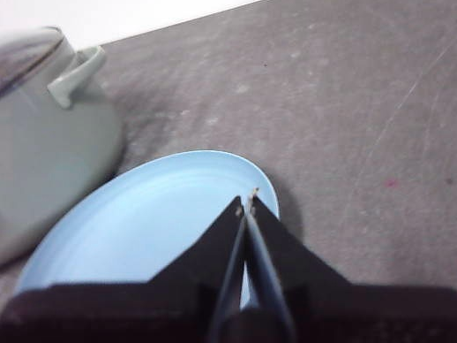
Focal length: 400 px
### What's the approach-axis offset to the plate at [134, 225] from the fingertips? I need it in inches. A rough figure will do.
6in along the approach axis.

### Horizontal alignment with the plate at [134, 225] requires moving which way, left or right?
Left, I think.

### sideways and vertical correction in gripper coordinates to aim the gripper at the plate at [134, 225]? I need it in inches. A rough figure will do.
It's 4in left and 5in down in the gripper's frame.

